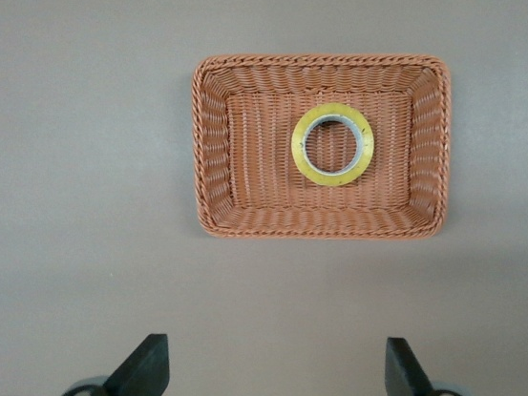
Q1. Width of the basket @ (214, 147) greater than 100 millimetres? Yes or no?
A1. Yes.

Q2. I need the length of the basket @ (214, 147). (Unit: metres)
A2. 0.345

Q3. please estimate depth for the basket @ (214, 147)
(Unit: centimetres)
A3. 52.9

